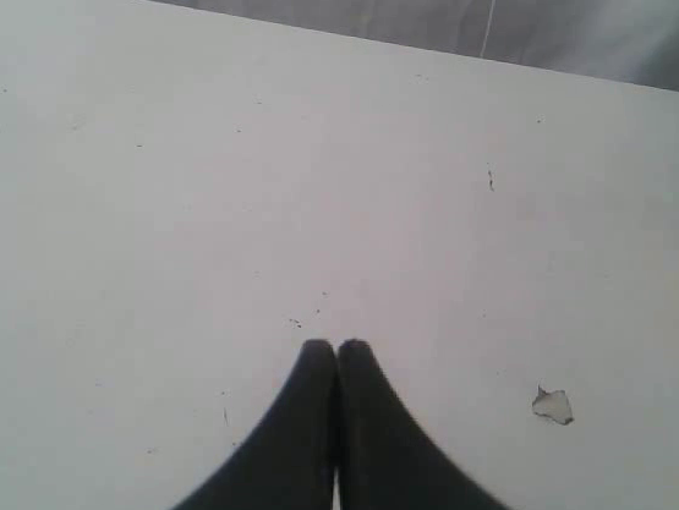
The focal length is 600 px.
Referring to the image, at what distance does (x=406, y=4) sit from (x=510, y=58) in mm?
147

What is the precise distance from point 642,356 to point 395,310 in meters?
0.14

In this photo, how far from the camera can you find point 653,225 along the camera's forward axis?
45.6 centimetres

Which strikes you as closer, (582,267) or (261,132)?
(582,267)

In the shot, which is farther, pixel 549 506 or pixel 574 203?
pixel 574 203

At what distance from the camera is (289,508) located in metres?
0.07

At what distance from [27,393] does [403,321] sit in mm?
189

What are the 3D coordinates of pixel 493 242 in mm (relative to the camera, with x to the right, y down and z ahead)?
(104, -8, 411)

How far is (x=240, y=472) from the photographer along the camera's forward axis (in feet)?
0.24

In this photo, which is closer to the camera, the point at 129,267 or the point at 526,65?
the point at 129,267

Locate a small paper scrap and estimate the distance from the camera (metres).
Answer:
[552,405], 0.311 metres

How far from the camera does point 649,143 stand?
1.857 feet

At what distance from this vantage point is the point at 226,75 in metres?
0.56

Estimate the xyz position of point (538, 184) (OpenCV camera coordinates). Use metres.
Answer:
(0.158, -0.057, 0.480)

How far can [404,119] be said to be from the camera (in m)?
0.54

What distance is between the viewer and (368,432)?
0.08m

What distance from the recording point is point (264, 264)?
36.0 centimetres

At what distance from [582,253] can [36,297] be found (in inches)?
13.36
